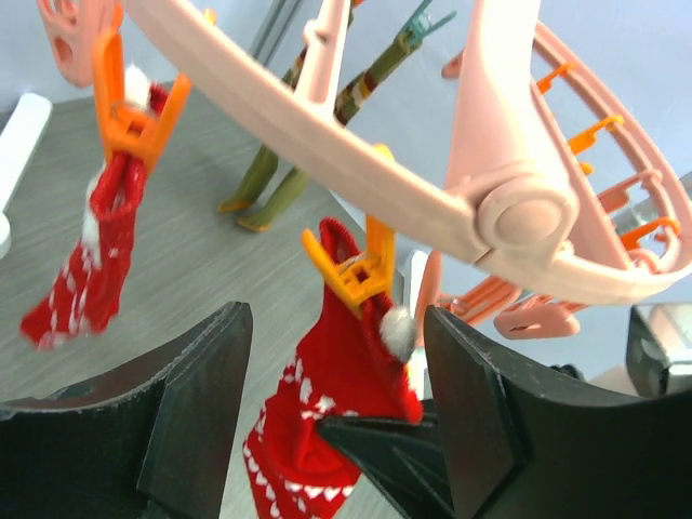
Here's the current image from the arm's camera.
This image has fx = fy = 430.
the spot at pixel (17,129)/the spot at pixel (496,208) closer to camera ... The spot at pixel (496,208).
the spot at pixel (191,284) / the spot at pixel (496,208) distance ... 437 millimeters.
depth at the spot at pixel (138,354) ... 428 millimeters.
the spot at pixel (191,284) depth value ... 496 millimeters.
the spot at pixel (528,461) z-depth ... 67 millimeters.
